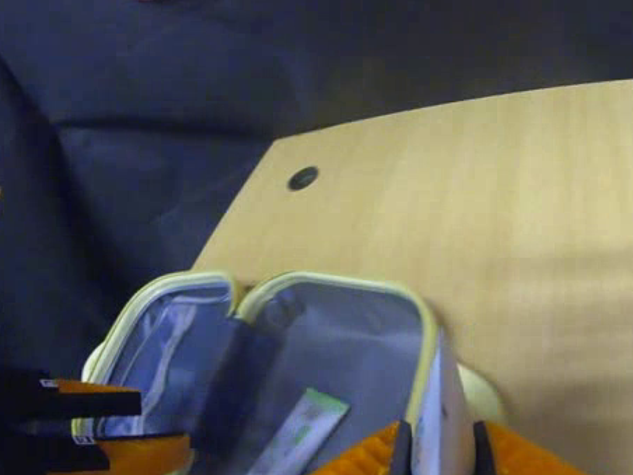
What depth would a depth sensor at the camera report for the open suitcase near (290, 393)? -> 0.401 m
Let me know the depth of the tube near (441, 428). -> 0.116 m
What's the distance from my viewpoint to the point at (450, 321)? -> 0.401 m
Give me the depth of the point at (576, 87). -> 0.528 m
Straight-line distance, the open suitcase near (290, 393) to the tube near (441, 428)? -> 0.309 m
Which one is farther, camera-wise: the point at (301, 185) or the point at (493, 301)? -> The point at (301, 185)
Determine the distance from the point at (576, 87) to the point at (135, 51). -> 0.688 m
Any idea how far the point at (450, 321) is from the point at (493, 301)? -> 0.046 m
